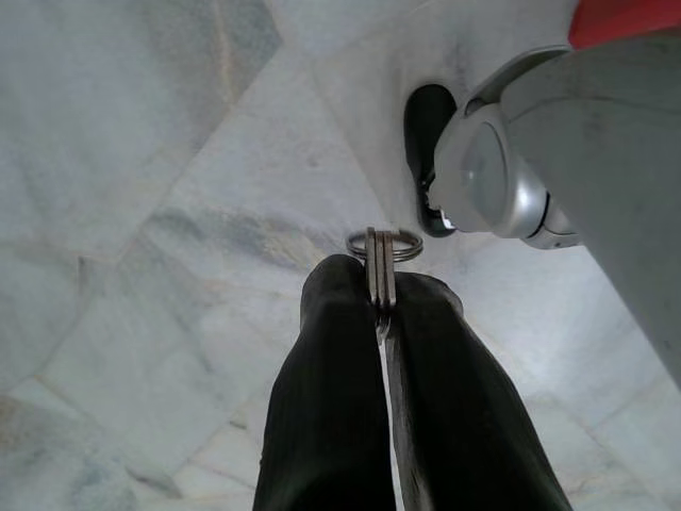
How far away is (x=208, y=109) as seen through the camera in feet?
1.99

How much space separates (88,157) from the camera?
65.2 centimetres

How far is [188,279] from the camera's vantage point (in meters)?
0.69

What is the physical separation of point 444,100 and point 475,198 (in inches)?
12.99

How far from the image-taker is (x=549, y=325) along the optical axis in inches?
25.58

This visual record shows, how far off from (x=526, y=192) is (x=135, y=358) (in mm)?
739

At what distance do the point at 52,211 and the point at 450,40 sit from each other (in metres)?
0.65

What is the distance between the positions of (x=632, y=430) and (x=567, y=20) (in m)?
0.62

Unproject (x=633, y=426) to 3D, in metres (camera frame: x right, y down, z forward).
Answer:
(0.460, 0.278, 0.689)

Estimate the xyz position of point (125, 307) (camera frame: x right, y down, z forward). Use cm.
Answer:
(-36.9, 9.2, 72.4)

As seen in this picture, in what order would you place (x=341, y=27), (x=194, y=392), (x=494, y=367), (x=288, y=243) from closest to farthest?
(x=494, y=367) < (x=341, y=27) < (x=288, y=243) < (x=194, y=392)

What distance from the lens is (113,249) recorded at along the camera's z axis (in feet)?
2.27

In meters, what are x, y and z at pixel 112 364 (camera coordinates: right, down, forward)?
(-0.416, 0.201, 0.771)

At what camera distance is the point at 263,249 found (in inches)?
25.95

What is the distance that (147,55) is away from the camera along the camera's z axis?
59.7 centimetres

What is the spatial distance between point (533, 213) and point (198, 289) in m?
0.58

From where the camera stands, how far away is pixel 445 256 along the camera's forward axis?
0.64m

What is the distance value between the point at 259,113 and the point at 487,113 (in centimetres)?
42.5

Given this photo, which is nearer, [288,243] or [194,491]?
[288,243]

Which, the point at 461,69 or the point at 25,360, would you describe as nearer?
the point at 461,69

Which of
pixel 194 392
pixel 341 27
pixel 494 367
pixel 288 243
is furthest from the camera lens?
pixel 194 392

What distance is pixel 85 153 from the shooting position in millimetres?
651
